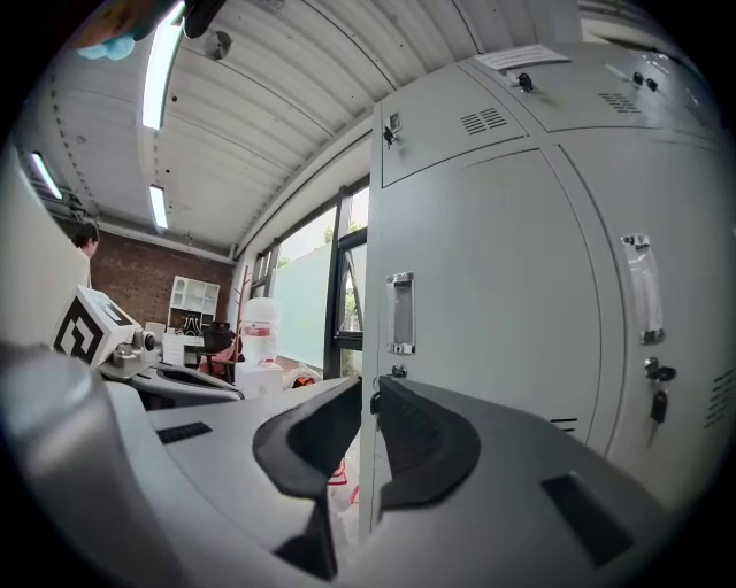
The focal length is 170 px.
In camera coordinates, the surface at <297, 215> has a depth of 2.13 metres.
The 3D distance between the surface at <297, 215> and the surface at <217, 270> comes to 2.85 metres.
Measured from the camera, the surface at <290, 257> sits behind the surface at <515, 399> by 2.22 metres.
